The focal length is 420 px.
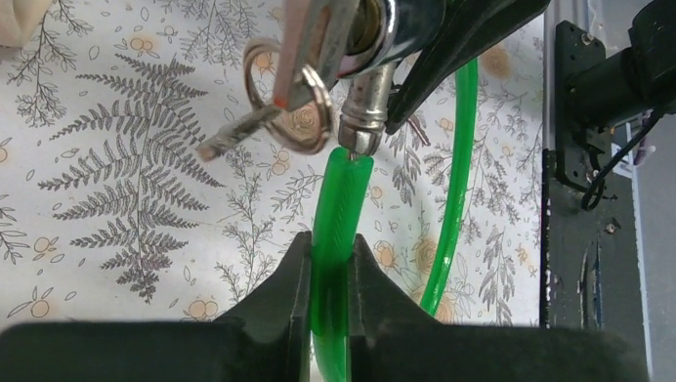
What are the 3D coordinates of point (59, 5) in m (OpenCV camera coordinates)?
(-0.178, -0.118, 0.264)

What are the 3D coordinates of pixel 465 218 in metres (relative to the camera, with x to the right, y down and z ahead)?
(0.106, 0.023, 0.348)

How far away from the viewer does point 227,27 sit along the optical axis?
0.308 m

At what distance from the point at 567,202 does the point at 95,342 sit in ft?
1.438

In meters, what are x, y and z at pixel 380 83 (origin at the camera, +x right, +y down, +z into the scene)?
(0.009, -0.023, 0.090)

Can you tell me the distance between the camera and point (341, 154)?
10.0 centimetres

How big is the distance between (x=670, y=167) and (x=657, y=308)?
179 mm

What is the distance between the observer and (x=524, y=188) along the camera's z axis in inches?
15.18

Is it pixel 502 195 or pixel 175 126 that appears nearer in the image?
pixel 175 126

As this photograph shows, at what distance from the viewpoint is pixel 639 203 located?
0.442 meters

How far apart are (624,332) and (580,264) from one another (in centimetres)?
7.3

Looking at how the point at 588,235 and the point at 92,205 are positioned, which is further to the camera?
the point at 588,235

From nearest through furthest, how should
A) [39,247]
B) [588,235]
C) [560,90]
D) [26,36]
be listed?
[39,247] → [26,36] → [588,235] → [560,90]

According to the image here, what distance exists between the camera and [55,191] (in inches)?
9.30

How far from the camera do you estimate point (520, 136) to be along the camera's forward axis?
0.402 meters

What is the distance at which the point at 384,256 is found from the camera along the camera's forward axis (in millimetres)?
309

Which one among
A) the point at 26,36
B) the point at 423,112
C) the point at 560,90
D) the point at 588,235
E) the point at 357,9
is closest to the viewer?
the point at 357,9

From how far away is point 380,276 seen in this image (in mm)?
101

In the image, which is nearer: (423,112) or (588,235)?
(423,112)

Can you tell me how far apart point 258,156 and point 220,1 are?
125 millimetres

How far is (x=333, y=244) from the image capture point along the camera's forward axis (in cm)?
11.1

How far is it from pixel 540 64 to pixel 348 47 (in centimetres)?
43.8

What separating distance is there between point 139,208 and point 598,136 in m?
0.427
